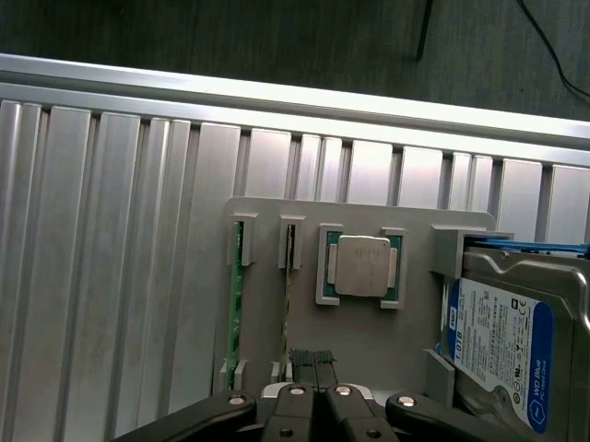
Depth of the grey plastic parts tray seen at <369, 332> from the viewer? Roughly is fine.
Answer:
about 27cm
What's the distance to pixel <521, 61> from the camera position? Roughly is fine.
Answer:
about 116cm
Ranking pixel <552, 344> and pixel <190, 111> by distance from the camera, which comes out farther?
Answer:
pixel <190, 111>
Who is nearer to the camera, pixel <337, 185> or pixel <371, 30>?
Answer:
pixel <337, 185>
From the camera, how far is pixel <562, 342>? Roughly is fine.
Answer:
about 15cm
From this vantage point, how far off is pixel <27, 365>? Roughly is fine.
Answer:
about 28cm
